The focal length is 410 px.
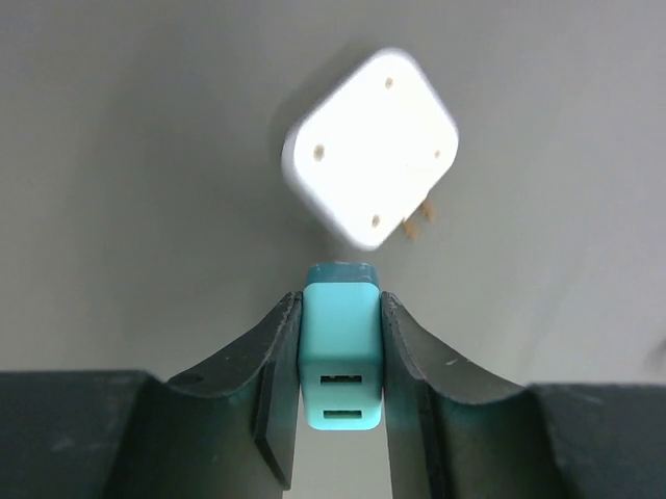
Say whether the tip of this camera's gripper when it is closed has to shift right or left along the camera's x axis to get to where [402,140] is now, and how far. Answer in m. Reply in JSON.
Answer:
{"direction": "right", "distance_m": 0.024}

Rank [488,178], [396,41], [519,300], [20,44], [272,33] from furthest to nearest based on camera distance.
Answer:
[519,300], [488,178], [396,41], [272,33], [20,44]

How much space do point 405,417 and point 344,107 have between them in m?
0.110

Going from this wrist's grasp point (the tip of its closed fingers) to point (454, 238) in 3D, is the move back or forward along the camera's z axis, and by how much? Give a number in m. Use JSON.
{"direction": "forward", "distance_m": 0.052}

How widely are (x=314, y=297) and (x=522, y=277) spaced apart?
14.4cm

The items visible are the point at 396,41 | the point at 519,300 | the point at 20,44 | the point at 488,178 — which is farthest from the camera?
the point at 519,300

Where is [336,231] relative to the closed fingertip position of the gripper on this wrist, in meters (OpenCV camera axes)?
(-0.002, -0.027, 0.024)

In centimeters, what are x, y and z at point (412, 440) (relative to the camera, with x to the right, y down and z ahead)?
(1.3, 3.3, 7.1)

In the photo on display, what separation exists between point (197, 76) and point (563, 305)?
233 mm

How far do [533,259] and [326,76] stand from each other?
0.497 feet

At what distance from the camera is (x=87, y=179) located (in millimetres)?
133

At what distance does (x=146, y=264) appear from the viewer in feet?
0.474

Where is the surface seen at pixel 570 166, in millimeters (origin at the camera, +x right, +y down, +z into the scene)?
(131, -47, 228)

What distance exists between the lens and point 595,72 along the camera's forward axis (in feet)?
0.736

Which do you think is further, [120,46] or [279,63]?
[279,63]

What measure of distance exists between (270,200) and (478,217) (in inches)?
4.24

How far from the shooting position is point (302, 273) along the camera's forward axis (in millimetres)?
170

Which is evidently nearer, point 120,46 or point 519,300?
point 120,46

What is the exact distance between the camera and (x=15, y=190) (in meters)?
0.125

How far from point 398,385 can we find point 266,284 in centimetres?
8.6

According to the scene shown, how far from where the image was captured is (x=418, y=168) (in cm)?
16.9

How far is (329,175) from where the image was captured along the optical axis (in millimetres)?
151

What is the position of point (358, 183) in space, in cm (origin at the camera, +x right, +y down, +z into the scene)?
(0.8, -2.6, 15.7)

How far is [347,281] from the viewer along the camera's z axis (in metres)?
0.140

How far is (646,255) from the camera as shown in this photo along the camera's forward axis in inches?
10.77

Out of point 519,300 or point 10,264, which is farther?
point 519,300

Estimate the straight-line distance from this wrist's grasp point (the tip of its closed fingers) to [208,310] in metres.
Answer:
0.052
